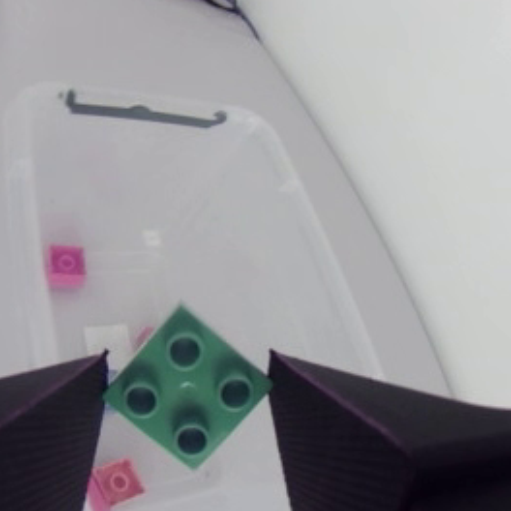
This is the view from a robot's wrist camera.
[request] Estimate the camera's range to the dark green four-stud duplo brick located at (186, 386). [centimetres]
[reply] 12.1 centimetres.
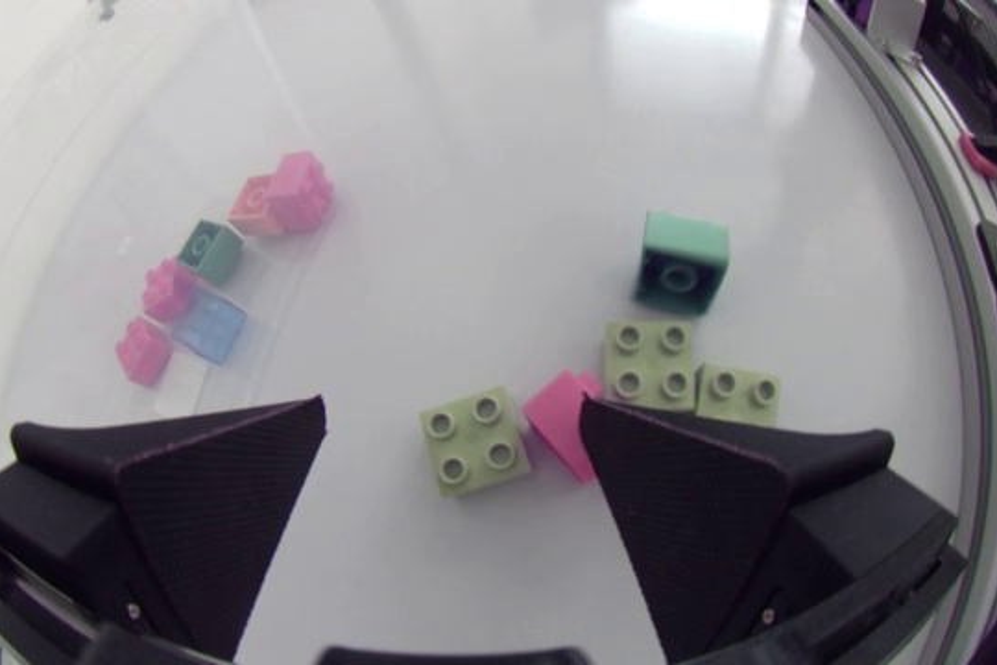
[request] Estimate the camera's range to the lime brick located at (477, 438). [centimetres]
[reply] 13.1 centimetres.
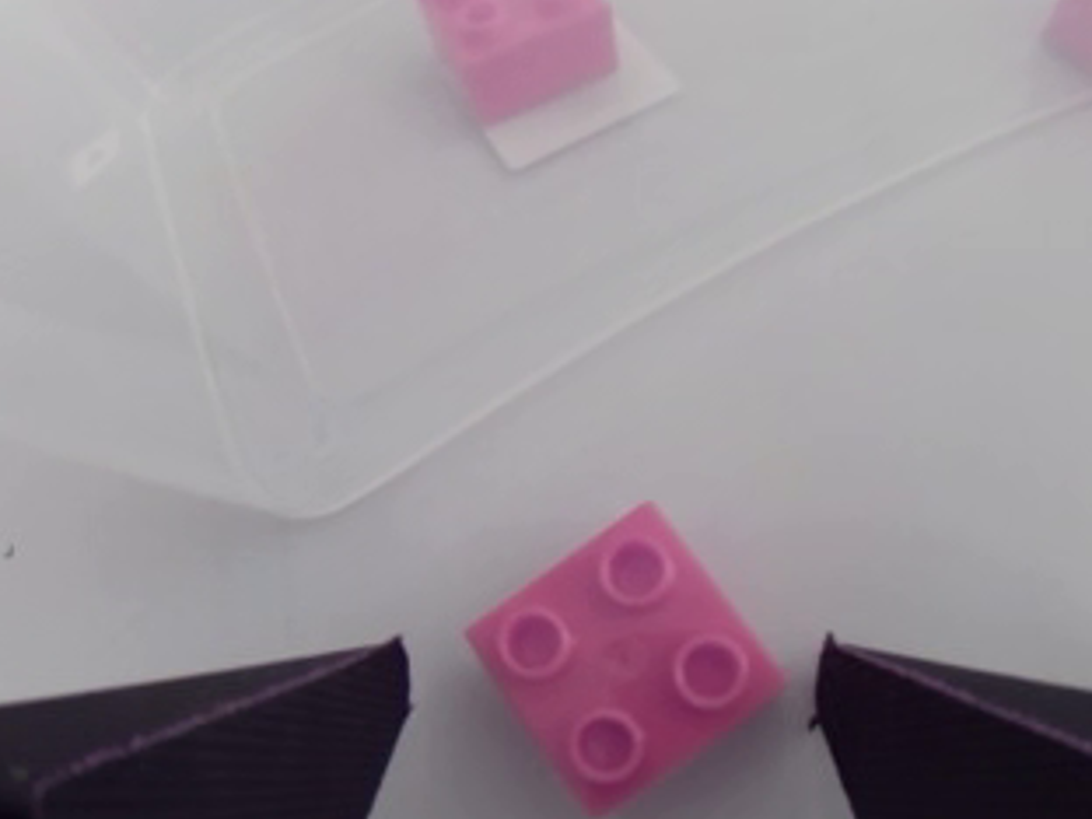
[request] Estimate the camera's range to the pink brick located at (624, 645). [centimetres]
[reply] 9.8 centimetres.
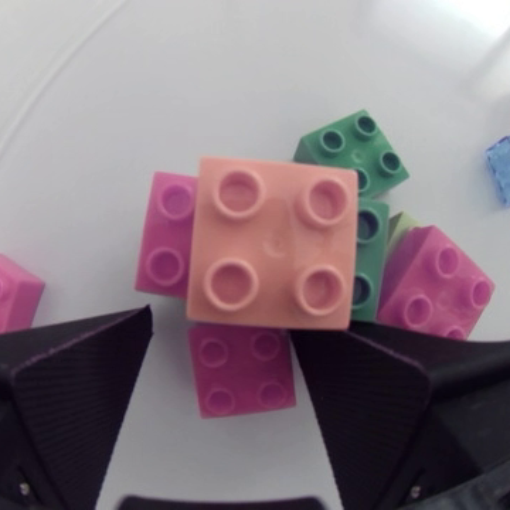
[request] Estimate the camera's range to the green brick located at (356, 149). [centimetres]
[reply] 10.4 centimetres.
